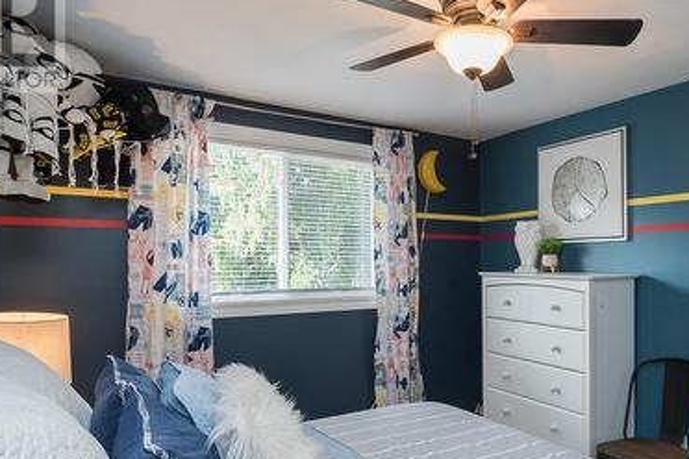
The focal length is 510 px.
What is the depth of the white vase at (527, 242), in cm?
366.2
